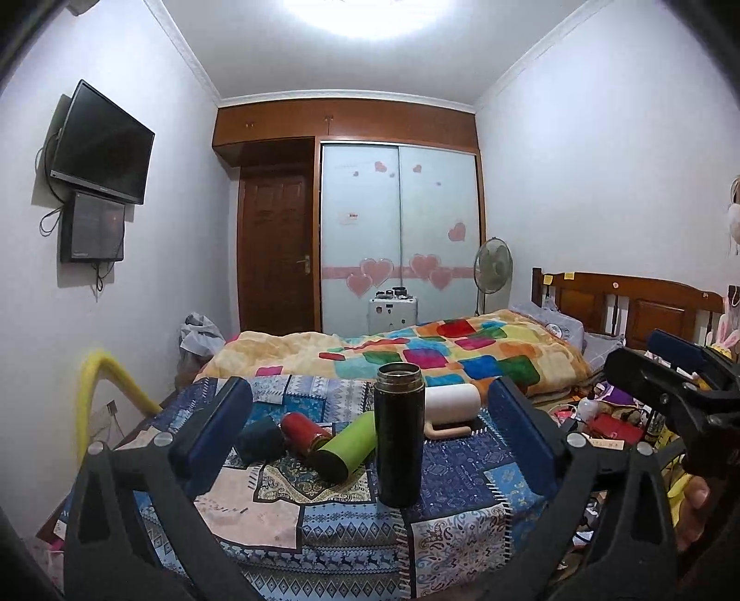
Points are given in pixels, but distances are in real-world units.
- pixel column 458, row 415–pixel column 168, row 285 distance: 6.2 ft
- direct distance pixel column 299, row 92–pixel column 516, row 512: 9.8 ft
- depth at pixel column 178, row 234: 5.6 ft
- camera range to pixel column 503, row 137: 6.3 ft
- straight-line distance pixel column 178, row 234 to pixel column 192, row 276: 1.3 ft
